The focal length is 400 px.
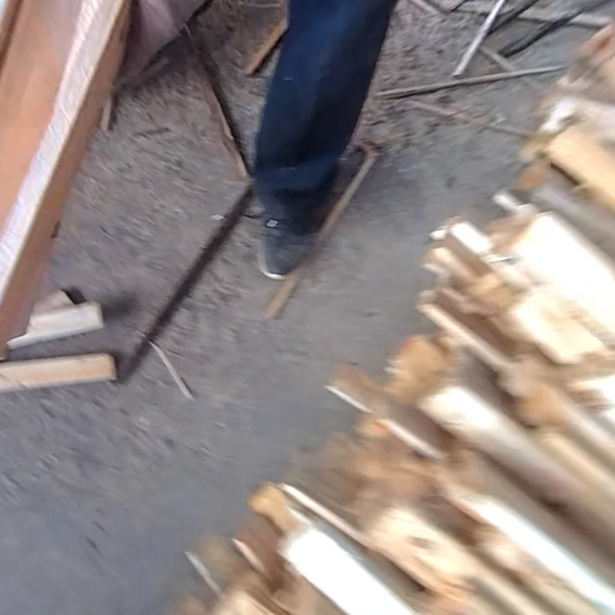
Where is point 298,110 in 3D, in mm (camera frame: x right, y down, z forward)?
(-20, -288, 597)

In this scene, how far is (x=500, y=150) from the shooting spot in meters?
1.01

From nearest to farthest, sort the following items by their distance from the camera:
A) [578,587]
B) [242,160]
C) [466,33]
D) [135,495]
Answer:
[578,587]
[135,495]
[242,160]
[466,33]

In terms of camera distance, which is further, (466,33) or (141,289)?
(466,33)

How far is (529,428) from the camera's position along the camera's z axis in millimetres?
399

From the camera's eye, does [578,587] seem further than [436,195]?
No

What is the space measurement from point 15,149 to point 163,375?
1.547 feet

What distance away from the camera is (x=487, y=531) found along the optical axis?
330 millimetres

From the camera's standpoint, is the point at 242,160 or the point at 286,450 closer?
the point at 286,450

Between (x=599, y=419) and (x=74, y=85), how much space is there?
542 mm

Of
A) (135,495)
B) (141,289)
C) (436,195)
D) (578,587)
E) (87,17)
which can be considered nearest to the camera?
(87,17)

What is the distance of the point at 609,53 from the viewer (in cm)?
64.3

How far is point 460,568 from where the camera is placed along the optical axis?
12.13 inches

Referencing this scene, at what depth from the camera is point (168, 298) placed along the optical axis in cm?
73.5

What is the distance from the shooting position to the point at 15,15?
0.27 m

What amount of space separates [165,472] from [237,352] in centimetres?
24.7

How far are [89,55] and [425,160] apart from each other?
0.83 m

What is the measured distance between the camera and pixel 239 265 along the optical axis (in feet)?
2.59

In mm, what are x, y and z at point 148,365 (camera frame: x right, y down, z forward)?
(-295, 107, 684)

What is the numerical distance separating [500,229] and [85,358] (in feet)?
2.10

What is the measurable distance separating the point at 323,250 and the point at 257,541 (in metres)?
0.55

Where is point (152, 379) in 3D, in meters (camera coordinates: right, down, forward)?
(-0.284, 0.130, 0.678)

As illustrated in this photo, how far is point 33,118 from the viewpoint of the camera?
0.961ft
